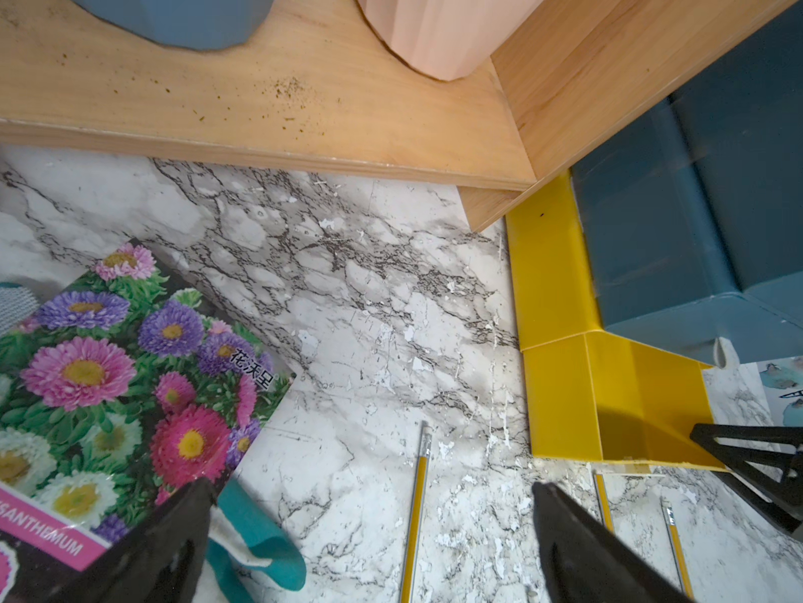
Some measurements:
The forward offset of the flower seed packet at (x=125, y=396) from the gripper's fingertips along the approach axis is 0.06 m.
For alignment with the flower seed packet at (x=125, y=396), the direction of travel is left.
